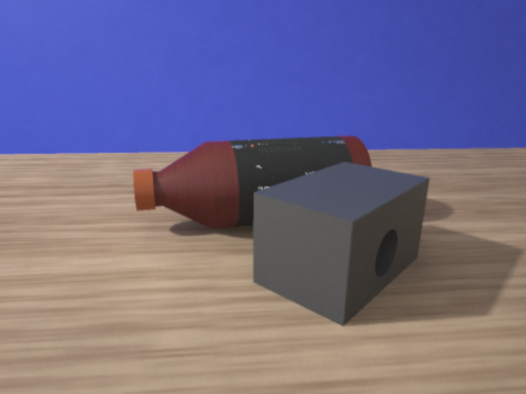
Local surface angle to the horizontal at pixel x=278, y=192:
0 degrees
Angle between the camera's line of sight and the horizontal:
19 degrees
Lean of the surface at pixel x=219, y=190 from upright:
11 degrees
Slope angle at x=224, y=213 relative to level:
67 degrees
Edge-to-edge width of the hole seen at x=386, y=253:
0.027 meters
